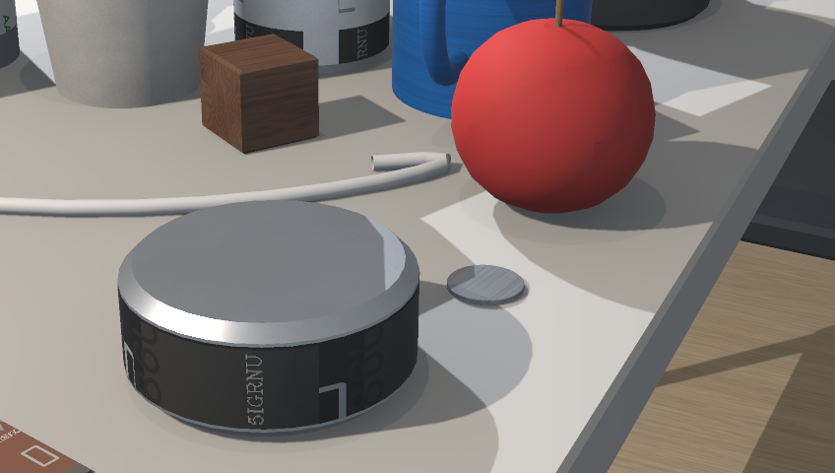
**Report the point-to-point distance between the can at (269, 316) and the point at (75, 90).
[A] 0.147 m
[B] 0.267 m
[C] 0.081 m**
[B]

**Hey, which is nearer the camera, the can at (269, 316) or the coin at (485, 285)?
[A] the can
[B] the coin**
[A]

**What's the front-to-back distance from the point at (219, 225) to the cube at (259, 93), relative to the camera?
[A] 0.198 m
[B] 0.131 m**
[B]

**Is the point at (163, 75) farther from the camera than the point at (394, 350), or is it the other way around?
[A] the point at (163, 75)
[B] the point at (394, 350)**
[A]

**what is distance of the point at (75, 90) to the camera
[A] 0.613 m
[B] 0.417 m**
[A]

**Which sits closer to the camera, the point at (552, 169) or the point at (395, 372), in this frame?
[A] the point at (552, 169)
[B] the point at (395, 372)**
[B]

